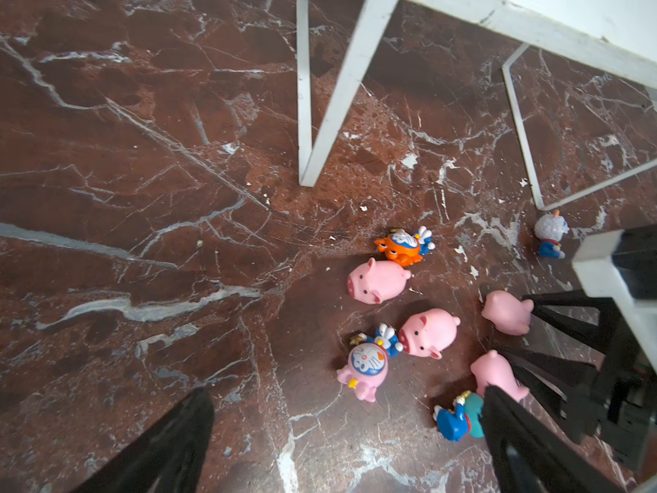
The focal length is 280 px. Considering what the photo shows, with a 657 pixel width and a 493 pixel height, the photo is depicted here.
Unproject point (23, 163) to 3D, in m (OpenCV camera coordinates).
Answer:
(-0.201, -0.051, 0.197)

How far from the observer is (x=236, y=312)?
0.675ft

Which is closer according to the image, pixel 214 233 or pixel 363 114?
pixel 214 233

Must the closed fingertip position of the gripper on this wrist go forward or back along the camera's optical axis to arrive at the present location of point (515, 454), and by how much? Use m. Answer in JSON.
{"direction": "back", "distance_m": 0.020}

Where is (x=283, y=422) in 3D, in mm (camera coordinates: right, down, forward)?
(-31, 114, 195)

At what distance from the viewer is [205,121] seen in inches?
9.34

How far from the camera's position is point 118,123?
0.720 feet

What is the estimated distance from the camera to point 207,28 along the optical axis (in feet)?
0.857

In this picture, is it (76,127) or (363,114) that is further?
(363,114)

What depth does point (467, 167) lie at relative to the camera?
0.303 m

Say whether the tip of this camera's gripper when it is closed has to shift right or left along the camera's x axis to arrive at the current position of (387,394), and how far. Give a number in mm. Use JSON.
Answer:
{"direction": "right", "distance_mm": 41}

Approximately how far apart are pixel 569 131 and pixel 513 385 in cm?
36.3

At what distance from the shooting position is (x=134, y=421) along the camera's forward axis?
0.577 feet

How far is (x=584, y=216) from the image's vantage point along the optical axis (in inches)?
13.26

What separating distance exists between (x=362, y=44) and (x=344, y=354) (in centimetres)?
18.9

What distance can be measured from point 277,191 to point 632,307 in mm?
247

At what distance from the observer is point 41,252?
18.7cm

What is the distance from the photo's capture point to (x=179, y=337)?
7.59 inches

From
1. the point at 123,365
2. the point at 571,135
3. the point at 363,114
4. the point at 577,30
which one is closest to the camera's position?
the point at 577,30

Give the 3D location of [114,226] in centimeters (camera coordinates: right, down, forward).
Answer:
(-14.6, -1.3, 20.1)

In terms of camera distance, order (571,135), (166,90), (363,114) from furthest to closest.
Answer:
1. (571,135)
2. (363,114)
3. (166,90)

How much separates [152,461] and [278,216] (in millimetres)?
177

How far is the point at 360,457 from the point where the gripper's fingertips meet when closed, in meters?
0.143

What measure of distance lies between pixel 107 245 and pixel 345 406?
0.198 metres

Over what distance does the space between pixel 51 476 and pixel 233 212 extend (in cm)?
17.3

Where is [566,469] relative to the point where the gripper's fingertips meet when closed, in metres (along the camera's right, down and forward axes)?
(0.046, -0.005, -0.037)
